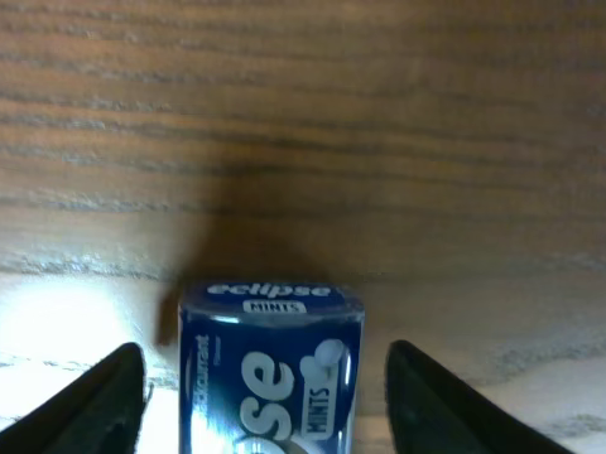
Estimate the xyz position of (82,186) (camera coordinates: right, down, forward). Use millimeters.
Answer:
(-53, -10, 94)

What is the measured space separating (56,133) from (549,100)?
12.1 centimetres

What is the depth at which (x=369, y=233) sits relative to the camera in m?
0.11

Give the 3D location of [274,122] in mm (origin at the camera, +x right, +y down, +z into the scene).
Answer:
(-7, -25, 98)

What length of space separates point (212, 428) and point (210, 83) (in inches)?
3.02

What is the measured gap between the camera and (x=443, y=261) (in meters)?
0.11

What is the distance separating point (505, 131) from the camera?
107 millimetres

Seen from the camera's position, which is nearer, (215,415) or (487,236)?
(215,415)

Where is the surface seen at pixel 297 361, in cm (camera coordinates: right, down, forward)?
(-0.1, 2.7, 8.3)

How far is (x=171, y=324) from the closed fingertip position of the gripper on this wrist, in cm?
2.7

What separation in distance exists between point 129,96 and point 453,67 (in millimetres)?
78

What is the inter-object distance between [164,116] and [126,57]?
1.6 centimetres

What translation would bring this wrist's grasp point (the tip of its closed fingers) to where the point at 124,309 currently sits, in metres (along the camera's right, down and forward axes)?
(-0.035, -0.013, 0.005)

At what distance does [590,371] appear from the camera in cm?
12.2

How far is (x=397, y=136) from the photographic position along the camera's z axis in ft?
0.34

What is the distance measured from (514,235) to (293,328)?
67 mm

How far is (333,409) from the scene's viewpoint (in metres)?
0.09

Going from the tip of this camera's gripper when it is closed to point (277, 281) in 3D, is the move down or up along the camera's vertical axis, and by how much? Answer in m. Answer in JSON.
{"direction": "up", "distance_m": 0.020}

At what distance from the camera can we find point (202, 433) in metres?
0.08

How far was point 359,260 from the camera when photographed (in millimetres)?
107

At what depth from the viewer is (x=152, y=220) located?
98mm

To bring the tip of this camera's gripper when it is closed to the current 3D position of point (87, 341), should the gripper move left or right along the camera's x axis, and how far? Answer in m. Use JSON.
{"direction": "left", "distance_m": 0.045}

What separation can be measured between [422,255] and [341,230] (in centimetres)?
2.2
